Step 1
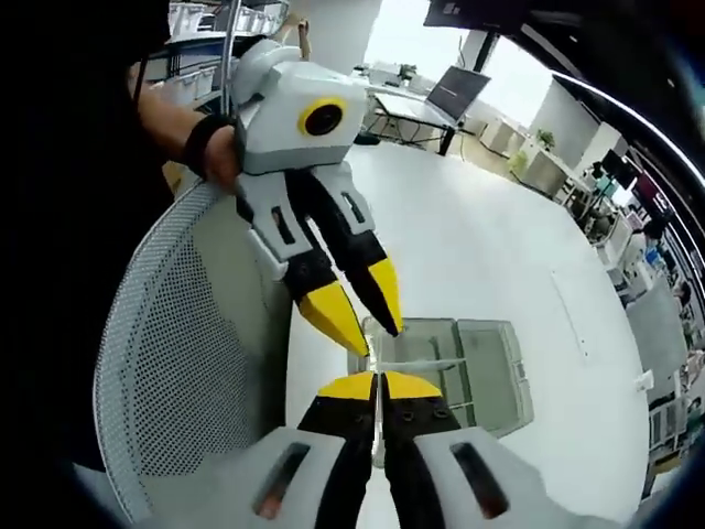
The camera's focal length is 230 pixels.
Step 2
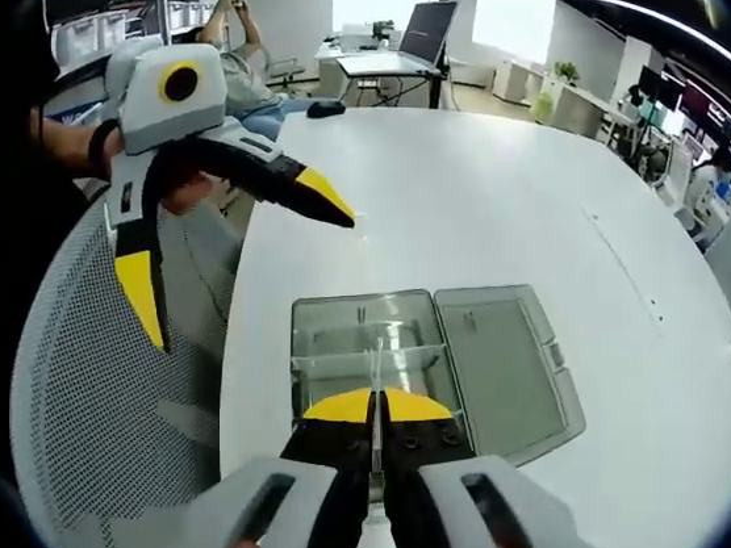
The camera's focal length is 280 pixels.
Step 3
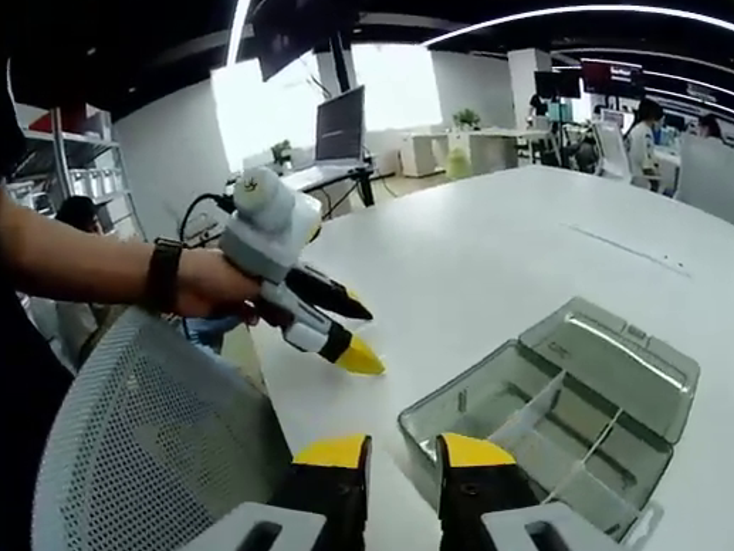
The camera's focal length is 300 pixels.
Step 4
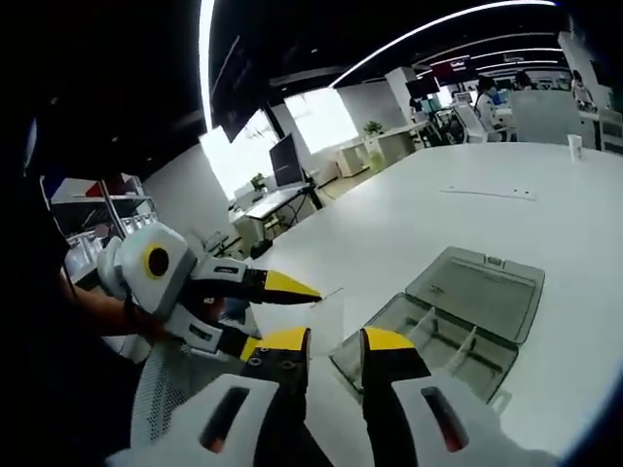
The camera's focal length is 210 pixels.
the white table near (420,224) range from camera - 0.431 m.
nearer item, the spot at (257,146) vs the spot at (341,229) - The spot at (341,229).
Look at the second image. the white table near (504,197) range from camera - 0.407 m.
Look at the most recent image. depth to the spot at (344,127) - 5.041 m.
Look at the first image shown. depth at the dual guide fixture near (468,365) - 0.254 m.
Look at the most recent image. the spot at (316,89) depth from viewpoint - 4.579 m.
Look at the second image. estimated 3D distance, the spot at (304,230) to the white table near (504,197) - 0.323 m.
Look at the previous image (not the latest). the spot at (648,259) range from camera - 0.335 m.
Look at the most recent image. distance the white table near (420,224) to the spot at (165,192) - 5.002 m.
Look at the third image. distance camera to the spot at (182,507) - 0.114 m.
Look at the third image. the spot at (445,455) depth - 0.085 m.
